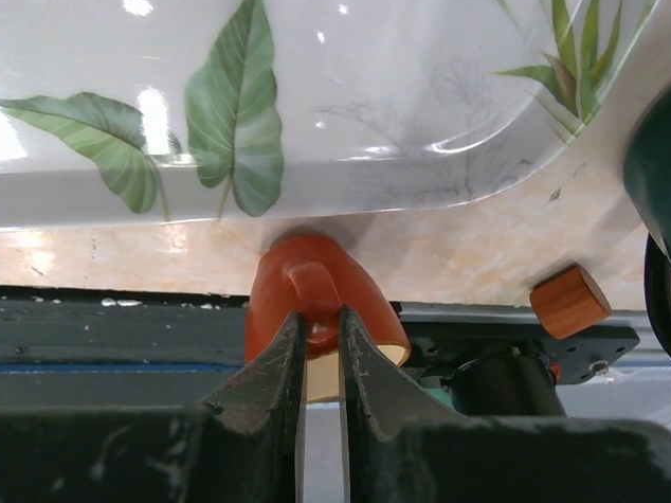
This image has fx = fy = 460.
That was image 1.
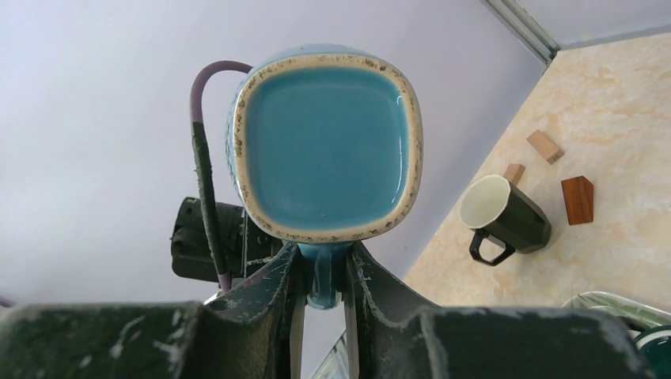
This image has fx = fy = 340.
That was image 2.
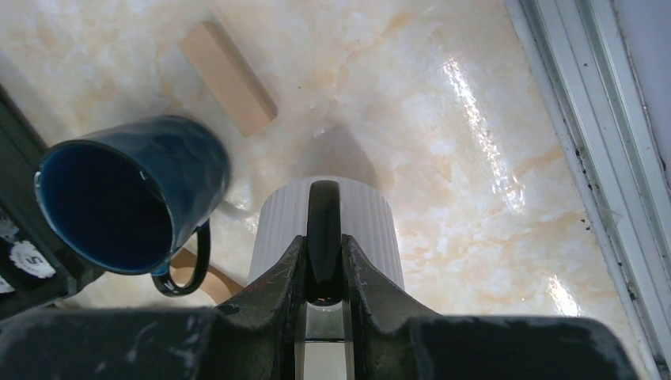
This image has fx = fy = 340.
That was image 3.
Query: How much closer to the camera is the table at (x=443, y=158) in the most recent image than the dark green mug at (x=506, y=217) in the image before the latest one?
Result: 7.8 in
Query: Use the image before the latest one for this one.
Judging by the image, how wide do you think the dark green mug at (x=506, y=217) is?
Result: Around 3.7 in
